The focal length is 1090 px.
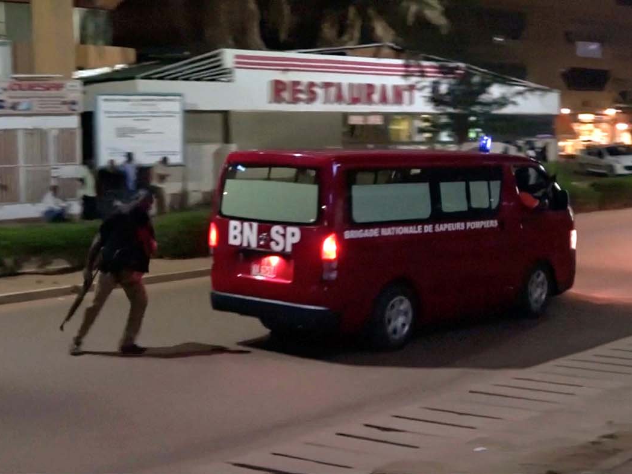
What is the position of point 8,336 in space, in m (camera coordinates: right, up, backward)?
(-3.24, -1.05, -11.57)

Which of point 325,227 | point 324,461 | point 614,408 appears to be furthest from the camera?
point 325,227

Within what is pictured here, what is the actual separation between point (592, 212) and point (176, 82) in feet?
36.5

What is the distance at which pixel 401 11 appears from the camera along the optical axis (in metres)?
37.2

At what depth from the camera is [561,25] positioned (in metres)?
62.7

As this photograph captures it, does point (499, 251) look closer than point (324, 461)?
No

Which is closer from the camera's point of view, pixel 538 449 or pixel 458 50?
pixel 538 449

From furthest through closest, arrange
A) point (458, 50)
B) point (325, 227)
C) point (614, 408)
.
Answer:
point (458, 50), point (325, 227), point (614, 408)

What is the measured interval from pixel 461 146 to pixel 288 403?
62.8ft

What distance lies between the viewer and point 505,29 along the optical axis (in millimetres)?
51766

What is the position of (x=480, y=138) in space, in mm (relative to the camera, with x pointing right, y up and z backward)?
(3821, 2295, -25244)

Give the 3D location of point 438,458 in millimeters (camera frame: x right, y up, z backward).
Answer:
(784, -1414, -6936)

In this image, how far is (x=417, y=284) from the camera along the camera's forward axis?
422 inches

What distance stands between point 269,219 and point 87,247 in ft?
20.7

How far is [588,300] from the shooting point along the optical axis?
14.2 meters

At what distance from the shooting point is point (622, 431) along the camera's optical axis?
7.47 meters

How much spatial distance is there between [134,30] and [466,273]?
122ft

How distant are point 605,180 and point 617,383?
20929 millimetres

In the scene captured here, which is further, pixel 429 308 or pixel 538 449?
pixel 429 308

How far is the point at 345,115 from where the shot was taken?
114ft

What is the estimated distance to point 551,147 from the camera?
40954 millimetres

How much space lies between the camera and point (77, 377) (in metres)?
9.54

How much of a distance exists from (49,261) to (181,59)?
18616 millimetres
